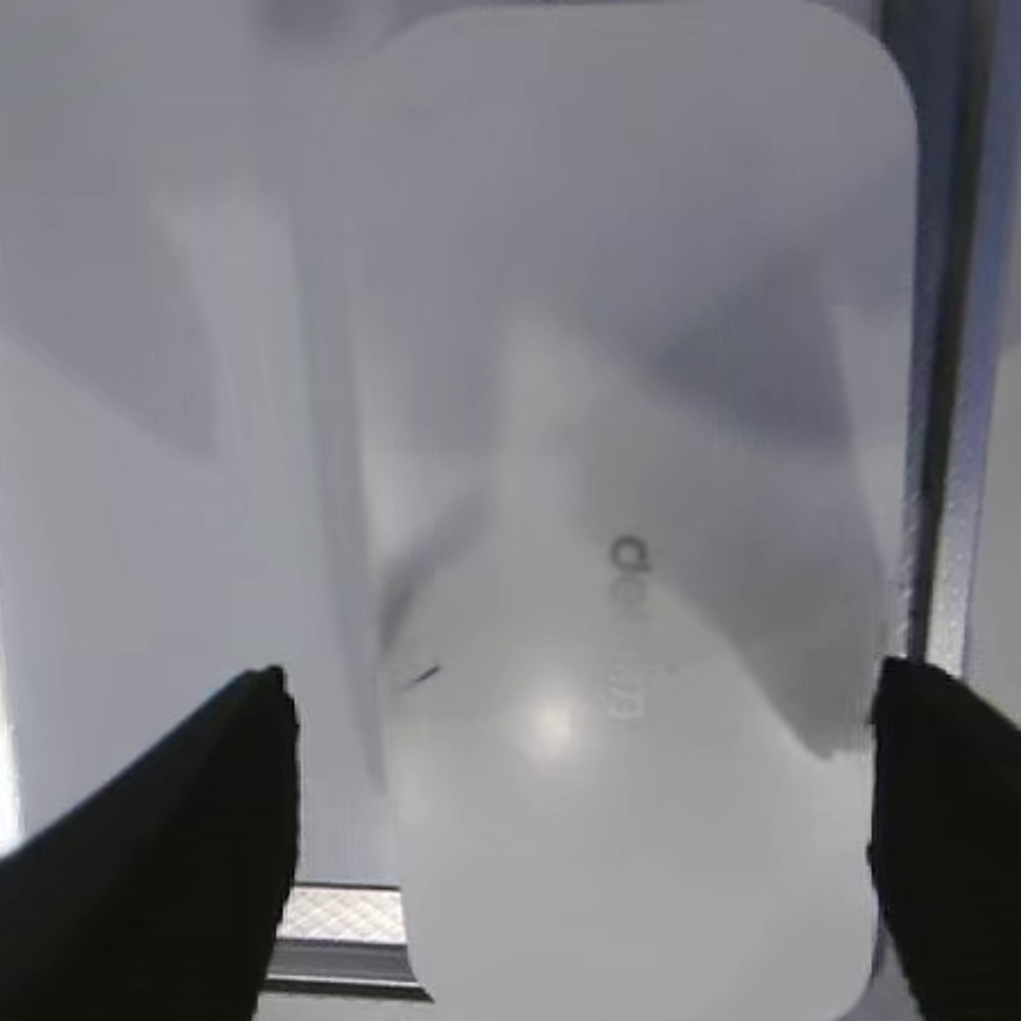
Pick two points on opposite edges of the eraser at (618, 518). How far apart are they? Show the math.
True span ≈ 6.4 cm
Endpoints: (367, 518), (899, 518)
Span in pixels = 899 - 367 = 532 px
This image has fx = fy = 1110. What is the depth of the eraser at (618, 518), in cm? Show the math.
Distance = focal length × true span / span in pixels = 1110 × 6.4 / 532 = 13.4 cm
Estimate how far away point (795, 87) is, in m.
0.123
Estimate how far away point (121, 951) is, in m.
0.079
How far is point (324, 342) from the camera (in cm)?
16.3
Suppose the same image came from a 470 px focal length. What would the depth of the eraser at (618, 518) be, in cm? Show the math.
Distance = focal length × true span / span in pixels = 470 × 6.4 / 532 = 5.7 cm
